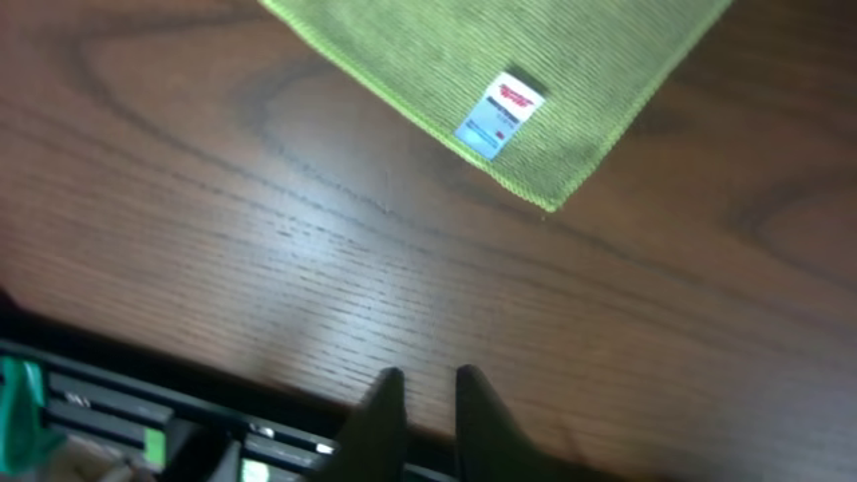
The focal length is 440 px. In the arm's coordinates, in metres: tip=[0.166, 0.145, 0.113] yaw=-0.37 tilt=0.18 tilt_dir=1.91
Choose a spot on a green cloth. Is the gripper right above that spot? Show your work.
Green cloth: at (593, 51)
Going straight down, the gripper lands at: (456, 236)
Gap right in the image ≈ 0.056 m
Gap up in the image ≈ 0.084 m
Image right, in the arm's axes = (cos(yaw), sin(yaw)) = (cos(-0.37), sin(-0.37)) = (0.932, -0.362)
Image up, in the arm's axes = (-sin(yaw), cos(yaw)) = (0.362, 0.932)
Move = gap right × image right + gap up × image up = 0.056 × (0.932, -0.362) + 0.084 × (0.362, 0.932) = (0.083, 0.058) m
Target = tip + move = (0.166, 0.145) + (0.083, 0.058) = (0.249, 0.203) m
Length of the move = √(0.083² + 0.058²) = 0.101 m
Lined up (within 0.02 m)? 0.101 ≥ 0.02, so no
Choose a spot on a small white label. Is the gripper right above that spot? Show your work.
Small white label: at (510, 102)
Going straight down, the gripper lands at: (456, 236)
Gap right in the image ≈ 0.023 m
Gap up in the image ≈ 0.063 m
Image right, in the arm's axes = (cos(yaw), sin(yaw)) = (cos(-0.37), sin(-0.37)) = (0.932, -0.362)
Image up, in the arm's axes = (-sin(yaw), cos(yaw)) = (0.362, 0.932)
Move = gap right × image right + gap up × image up = 0.023 × (0.932, -0.362) + 0.063 × (0.362, 0.932) = (0.044, 0.050) m
Target = tip + move = (0.166, 0.145) + (0.044, 0.050) = (0.210, 0.195) m
Length of the move = √(0.044² + 0.050²) = 0.067 m
Lined up (within 0.02 m)? 0.067 ≥ 0.02, so no
